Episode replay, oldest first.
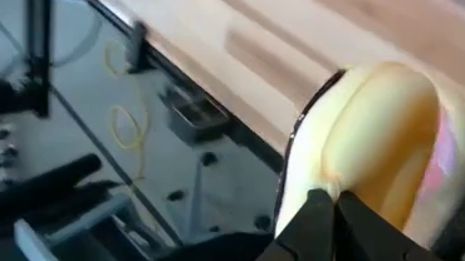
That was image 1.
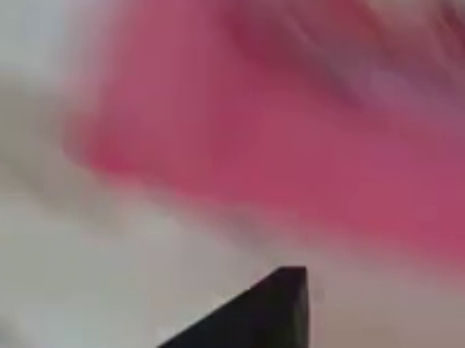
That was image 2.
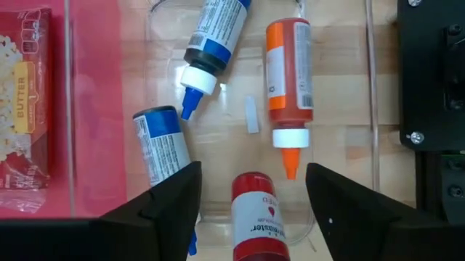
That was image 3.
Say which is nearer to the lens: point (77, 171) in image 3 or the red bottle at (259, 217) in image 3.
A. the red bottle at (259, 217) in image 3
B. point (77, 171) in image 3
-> A
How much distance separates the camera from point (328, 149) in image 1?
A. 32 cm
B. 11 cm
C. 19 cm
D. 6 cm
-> B
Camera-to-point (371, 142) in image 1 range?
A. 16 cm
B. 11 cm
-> B
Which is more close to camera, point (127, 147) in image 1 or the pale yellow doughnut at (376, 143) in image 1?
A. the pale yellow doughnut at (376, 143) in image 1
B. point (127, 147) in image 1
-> A
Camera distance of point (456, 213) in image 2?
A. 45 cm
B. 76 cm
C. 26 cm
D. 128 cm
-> C
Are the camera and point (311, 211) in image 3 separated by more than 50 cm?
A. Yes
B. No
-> B
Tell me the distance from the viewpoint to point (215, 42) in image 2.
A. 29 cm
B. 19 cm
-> A
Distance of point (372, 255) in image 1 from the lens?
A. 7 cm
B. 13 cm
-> A
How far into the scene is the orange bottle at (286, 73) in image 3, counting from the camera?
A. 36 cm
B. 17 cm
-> B
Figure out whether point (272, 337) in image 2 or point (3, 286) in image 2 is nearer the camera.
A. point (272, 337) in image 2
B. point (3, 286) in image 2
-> A
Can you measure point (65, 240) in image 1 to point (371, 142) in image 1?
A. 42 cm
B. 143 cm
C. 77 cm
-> B
